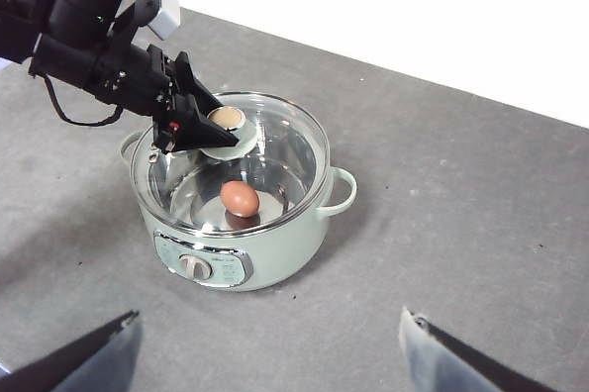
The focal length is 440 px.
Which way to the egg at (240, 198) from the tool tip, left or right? left
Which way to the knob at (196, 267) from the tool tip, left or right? left
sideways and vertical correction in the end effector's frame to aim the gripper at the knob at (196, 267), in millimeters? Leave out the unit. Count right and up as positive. [-93, -142]
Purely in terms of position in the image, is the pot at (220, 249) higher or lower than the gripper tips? higher
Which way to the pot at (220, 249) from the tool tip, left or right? left
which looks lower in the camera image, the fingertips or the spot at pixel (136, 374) the spot at pixel (136, 374)
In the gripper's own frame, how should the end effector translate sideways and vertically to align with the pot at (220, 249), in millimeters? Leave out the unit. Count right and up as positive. [-64, -118]
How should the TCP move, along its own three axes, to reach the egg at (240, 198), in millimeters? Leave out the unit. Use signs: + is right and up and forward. [-49, -86, 426]
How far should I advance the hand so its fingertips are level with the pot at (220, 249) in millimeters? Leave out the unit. 333
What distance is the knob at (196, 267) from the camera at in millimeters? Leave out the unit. 501
